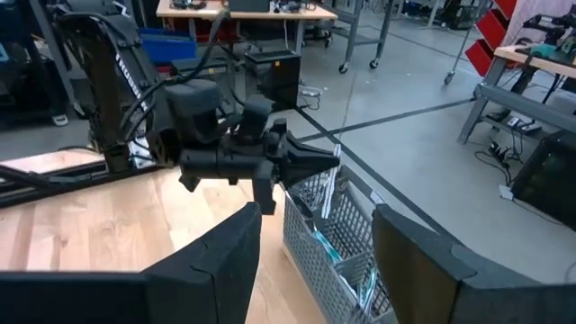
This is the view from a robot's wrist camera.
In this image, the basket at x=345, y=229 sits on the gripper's right.
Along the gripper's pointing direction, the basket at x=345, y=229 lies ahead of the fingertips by 13.9 in.
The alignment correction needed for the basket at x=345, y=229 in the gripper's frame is 3.5 in right and 9.3 in down.
